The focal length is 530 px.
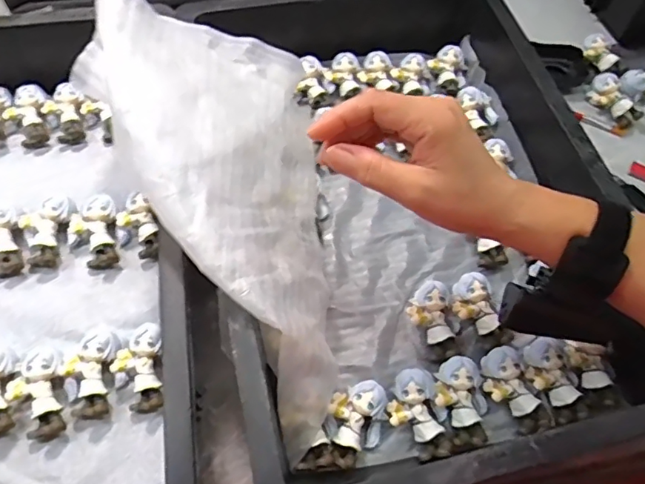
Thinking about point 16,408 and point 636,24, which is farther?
point 636,24

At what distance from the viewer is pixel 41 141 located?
1.650 feet

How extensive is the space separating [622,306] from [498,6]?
0.31m

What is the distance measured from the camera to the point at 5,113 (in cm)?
49.9

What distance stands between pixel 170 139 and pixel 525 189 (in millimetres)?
231

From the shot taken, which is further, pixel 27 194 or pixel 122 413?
pixel 27 194

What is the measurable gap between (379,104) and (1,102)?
0.39 m

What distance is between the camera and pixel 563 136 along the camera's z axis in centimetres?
43.5

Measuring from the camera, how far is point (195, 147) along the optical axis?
1.207 feet

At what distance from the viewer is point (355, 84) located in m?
0.54

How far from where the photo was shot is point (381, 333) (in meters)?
0.43

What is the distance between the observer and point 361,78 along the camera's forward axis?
1.779 ft

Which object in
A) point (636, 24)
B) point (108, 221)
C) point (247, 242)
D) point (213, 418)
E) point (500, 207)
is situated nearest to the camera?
point (500, 207)

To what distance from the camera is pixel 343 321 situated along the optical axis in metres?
0.44

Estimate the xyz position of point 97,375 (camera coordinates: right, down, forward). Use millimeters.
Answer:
(-162, 96, 389)

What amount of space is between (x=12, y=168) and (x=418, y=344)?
0.40 meters

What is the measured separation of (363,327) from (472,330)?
9.0 cm

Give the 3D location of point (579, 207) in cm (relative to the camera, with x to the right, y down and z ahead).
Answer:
(16.0, -2.1, 32.6)

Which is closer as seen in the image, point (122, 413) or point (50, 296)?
point (122, 413)

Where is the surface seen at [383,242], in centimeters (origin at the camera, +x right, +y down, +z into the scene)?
(5.5, 0.1, 47.7)

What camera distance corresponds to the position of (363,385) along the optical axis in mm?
390

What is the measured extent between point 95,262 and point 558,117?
0.40 meters

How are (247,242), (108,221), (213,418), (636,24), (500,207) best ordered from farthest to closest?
(636,24) > (108,221) > (213,418) > (247,242) > (500,207)
